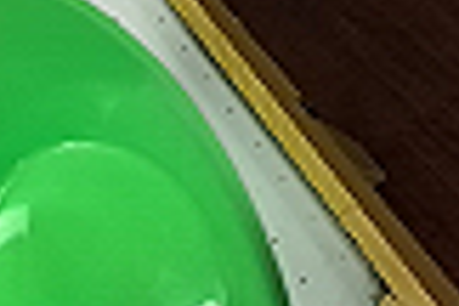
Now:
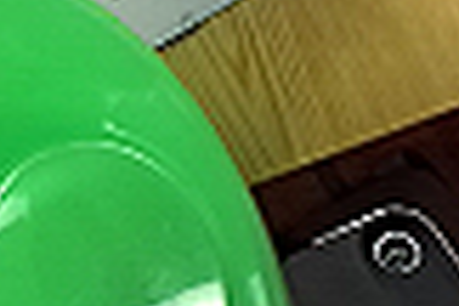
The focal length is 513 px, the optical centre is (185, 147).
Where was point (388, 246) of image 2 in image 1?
out of view
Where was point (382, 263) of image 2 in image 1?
out of view
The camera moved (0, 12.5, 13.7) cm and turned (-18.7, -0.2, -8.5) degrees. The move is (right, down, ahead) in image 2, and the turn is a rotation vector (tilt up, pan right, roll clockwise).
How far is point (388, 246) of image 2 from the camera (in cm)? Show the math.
Match in image 1: out of view, so can't triangulate
Estimated depth: about 65.5 cm
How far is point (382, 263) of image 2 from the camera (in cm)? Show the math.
Match in image 1: out of view, so can't triangulate
Estimated depth: about 66.1 cm
